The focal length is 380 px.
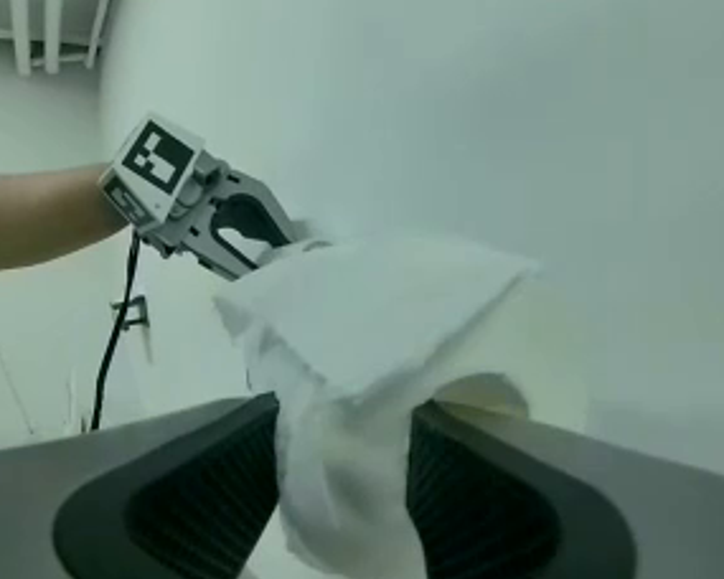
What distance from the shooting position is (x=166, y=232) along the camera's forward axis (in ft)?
1.087

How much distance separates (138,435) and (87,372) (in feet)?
7.583

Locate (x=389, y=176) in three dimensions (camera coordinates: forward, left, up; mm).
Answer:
(309, -24, 94)

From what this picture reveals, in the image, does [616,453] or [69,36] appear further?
[69,36]

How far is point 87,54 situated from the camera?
1.648 metres

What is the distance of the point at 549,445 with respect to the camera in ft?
0.265

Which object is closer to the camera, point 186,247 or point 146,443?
point 146,443

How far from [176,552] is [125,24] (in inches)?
70.37

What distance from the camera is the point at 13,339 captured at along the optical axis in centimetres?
163.1

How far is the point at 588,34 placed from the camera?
169 mm

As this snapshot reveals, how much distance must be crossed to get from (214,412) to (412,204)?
0.235m

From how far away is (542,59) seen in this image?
0.633 feet

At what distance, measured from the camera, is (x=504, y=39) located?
20.6 cm

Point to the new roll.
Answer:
[372,331]

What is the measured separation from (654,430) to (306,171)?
0.375 metres

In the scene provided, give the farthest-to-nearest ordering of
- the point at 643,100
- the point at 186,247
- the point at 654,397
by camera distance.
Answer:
the point at 186,247, the point at 654,397, the point at 643,100

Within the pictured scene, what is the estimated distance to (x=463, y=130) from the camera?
9.74 inches

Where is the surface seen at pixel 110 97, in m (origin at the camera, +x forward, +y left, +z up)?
(1.496, 1.225, 0.875)
